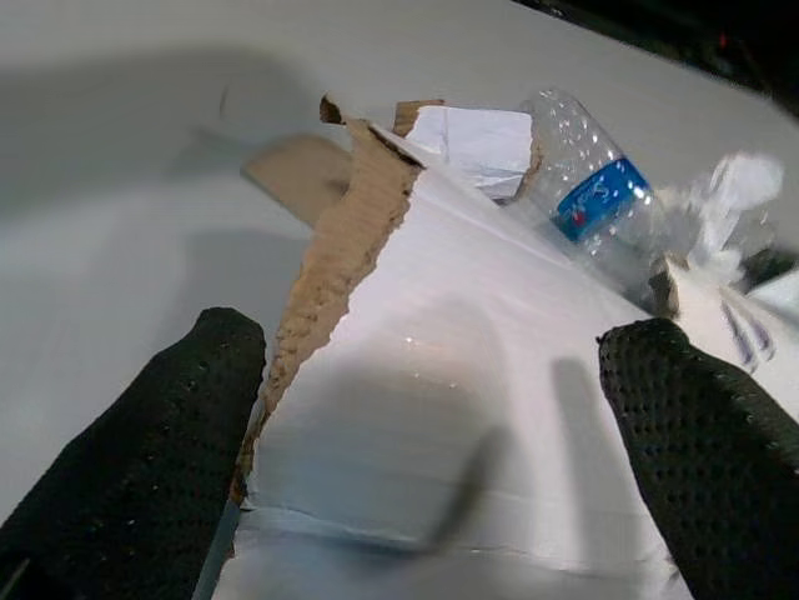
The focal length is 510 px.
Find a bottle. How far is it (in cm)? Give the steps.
Location: (587, 188)
Edges: (562, 231), (622, 155)
Span in pixels = √((622 - 562)² + (231 - 155)²) = 97 px
Physical span ≈ 5.4 cm
Distance = focal length · physical span / span in pixels = 510 · 5.4 / 97 = 28.4 cm
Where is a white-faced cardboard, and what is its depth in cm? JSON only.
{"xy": [462, 376], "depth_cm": 11.4}
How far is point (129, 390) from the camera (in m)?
0.070
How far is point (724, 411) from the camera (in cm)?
6.9
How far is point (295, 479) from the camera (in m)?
0.094
